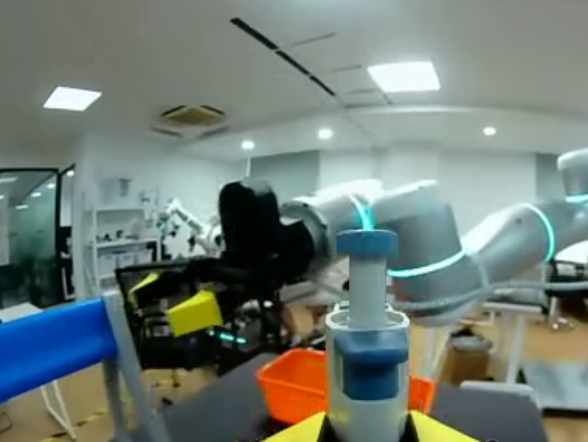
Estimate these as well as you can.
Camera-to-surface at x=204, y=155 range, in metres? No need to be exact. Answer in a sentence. The distance from the camera to the surface at x=204, y=155 is 6.0 m.
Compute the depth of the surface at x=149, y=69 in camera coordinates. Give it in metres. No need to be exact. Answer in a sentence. The camera depth at the surface at x=149, y=69 is 2.7 m.
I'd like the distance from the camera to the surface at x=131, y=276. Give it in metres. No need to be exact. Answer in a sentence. Seen from the camera, the surface at x=131, y=276 lies at a depth of 1.5 m.
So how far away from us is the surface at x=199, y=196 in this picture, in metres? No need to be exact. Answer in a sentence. The surface at x=199, y=196 sits 5.9 m from the camera.
